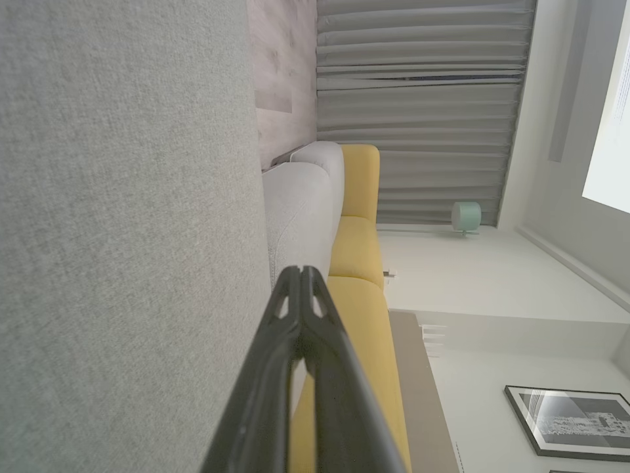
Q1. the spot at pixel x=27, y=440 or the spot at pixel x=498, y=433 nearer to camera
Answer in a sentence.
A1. Comparing how far the spot at pixel x=27, y=440 and the spot at pixel x=498, y=433 are from the camera, the nearer is the spot at pixel x=27, y=440.

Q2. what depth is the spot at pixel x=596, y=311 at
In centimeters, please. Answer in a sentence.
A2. Looking through the camera, the spot at pixel x=596, y=311 is about 204 cm away.

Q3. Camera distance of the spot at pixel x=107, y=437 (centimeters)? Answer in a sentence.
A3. In camera coordinates, the spot at pixel x=107, y=437 has a depth of 13 cm.

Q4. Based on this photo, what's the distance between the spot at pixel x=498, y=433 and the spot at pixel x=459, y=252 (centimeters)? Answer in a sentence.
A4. The Euclidean distance from the spot at pixel x=498, y=433 to the spot at pixel x=459, y=252 measures 177 cm.

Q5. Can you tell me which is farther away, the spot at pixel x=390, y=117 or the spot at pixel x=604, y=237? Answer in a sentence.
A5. As for the spot at pixel x=390, y=117 and the spot at pixel x=604, y=237, the farther away is the spot at pixel x=390, y=117.

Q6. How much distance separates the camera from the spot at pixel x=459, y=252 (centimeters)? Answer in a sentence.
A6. Relative to the camera, the spot at pixel x=459, y=252 sits at a depth of 302 cm.

